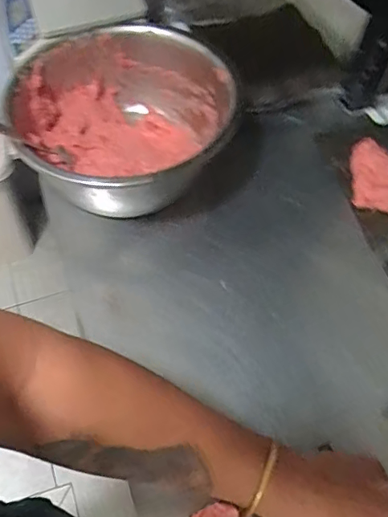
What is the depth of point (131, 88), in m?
0.606
